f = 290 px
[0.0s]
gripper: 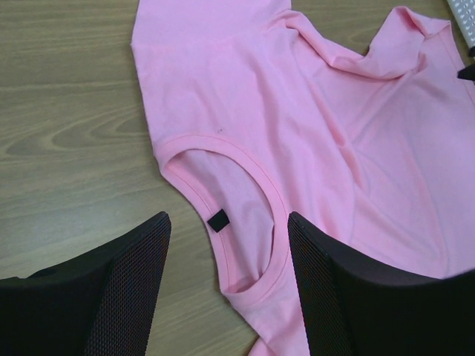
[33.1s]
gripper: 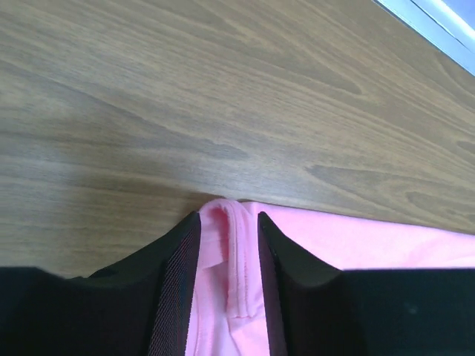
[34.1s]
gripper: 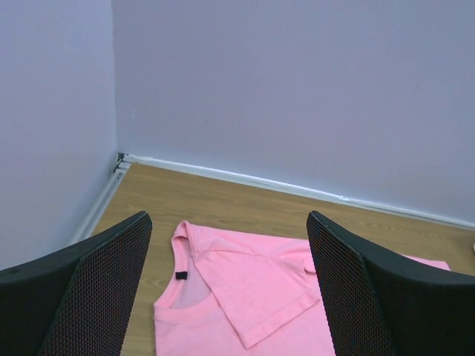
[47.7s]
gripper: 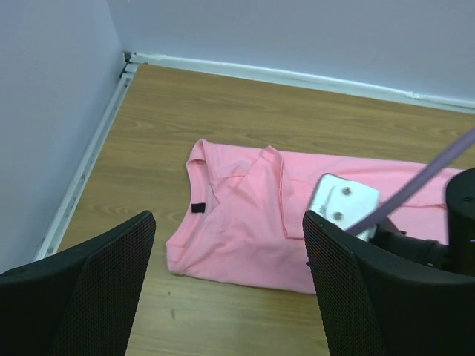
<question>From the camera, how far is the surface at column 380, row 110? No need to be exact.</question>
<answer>57 centimeters</answer>
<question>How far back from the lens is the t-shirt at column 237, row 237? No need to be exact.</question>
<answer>41 centimeters</answer>
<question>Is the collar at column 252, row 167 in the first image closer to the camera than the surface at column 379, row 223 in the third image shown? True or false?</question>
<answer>true</answer>
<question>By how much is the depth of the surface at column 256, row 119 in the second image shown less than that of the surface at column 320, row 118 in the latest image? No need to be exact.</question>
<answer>36 centimeters</answer>
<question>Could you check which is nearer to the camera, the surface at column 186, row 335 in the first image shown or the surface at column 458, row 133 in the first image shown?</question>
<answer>the surface at column 186, row 335 in the first image shown</answer>
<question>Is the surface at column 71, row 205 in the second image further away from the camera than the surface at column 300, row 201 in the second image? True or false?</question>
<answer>false</answer>
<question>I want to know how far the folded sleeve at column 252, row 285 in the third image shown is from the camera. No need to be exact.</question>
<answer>52 centimeters</answer>
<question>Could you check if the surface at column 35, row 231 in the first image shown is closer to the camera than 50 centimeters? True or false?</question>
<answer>true</answer>
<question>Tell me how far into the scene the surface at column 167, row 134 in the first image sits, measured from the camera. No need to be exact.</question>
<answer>29 centimeters</answer>
